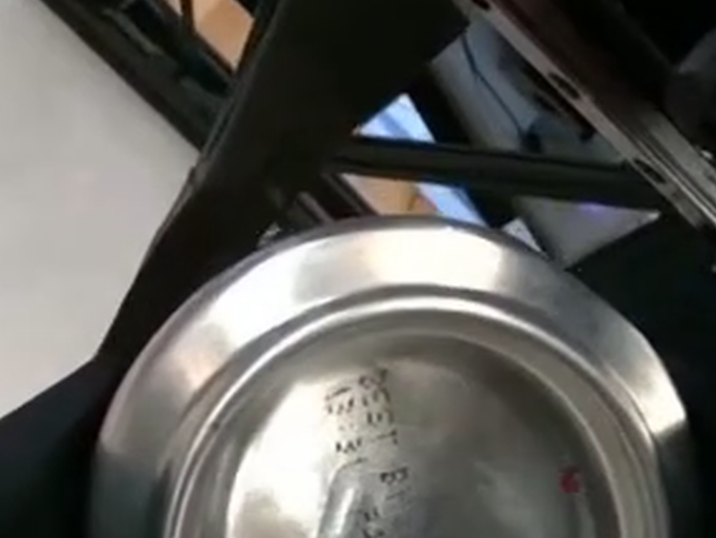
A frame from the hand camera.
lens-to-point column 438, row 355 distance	86mm
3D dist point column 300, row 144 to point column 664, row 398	55mm
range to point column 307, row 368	84mm
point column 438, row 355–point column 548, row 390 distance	12mm
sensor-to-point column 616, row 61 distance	119mm
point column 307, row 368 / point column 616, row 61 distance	68mm
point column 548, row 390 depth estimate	86mm
